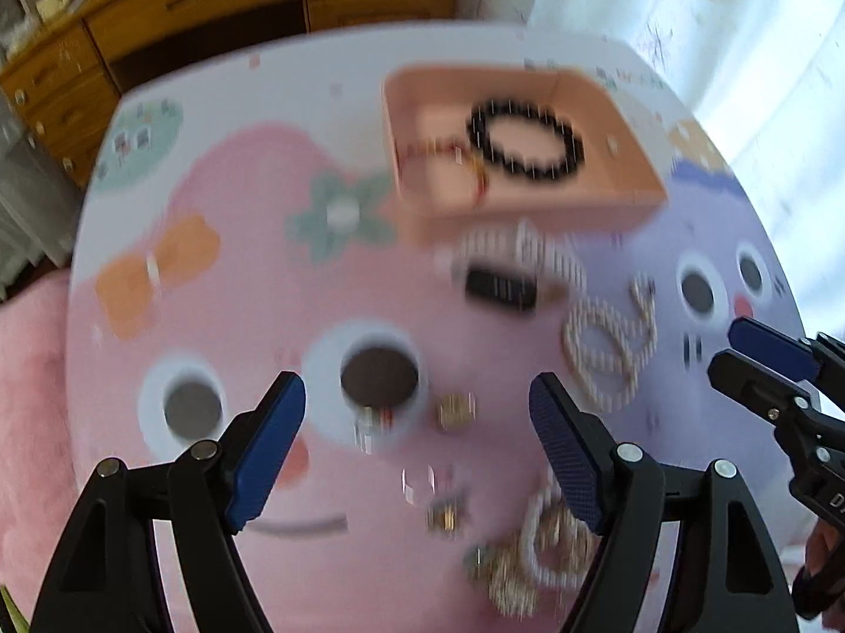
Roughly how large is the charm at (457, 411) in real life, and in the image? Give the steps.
Real span ≈ 2.1 cm
Opposite edges: (436, 413), (475, 411)
Span in the image = √((475 - 436)² + (413 - 411)²) = 39 px
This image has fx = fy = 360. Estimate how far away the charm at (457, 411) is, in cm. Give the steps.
Distance from the camera = focal length · real span / span in the image = 360 · 2.1 / 39 = 19.4 cm
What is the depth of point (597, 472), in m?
0.066
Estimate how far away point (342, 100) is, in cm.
26.9
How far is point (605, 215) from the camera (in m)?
0.203
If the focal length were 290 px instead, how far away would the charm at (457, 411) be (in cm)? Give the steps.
Distance from the camera = focal length · real span / span in the image = 290 · 2.1 / 39 = 15.6 cm
